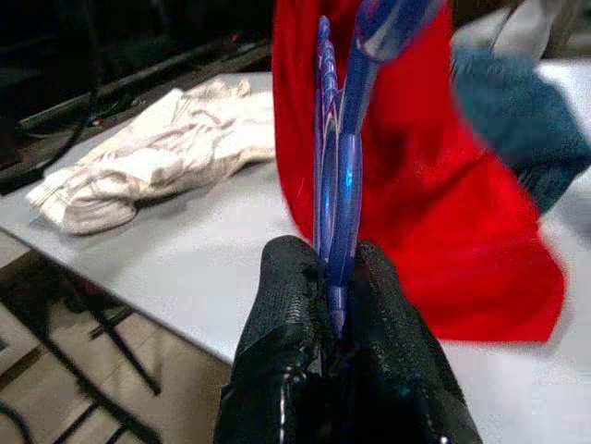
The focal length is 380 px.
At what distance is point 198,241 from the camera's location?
1.399 feet

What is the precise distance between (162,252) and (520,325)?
35.1 cm

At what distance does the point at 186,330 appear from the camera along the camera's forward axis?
1.050 ft

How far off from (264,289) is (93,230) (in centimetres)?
49.3

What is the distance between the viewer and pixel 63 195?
0.534m

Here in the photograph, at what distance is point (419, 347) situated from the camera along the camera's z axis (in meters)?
0.061

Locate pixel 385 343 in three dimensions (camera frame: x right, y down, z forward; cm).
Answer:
(1.4, 2.0, 6.0)

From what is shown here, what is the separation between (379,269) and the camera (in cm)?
7.7

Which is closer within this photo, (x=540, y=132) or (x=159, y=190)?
(x=540, y=132)

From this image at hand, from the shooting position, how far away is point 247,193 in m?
0.490

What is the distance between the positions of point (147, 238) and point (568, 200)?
0.450 m

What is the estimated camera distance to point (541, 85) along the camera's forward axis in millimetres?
351

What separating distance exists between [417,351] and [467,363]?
0.210 meters

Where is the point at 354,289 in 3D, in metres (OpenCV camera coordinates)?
(0.011, 0.014, 0.072)

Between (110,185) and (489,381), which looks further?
(110,185)

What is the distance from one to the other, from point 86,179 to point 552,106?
21.43 inches

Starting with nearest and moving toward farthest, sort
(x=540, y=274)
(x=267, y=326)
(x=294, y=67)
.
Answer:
(x=267, y=326), (x=294, y=67), (x=540, y=274)

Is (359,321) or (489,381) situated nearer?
(359,321)

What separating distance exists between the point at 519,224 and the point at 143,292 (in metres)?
0.336

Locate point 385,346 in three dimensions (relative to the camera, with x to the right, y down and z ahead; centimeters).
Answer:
(1.4, 2.0, 6.0)

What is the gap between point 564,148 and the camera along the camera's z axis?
0.306 meters

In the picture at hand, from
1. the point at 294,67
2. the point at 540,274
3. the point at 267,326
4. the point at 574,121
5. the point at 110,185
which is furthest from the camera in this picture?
the point at 110,185

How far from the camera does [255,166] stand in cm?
55.0
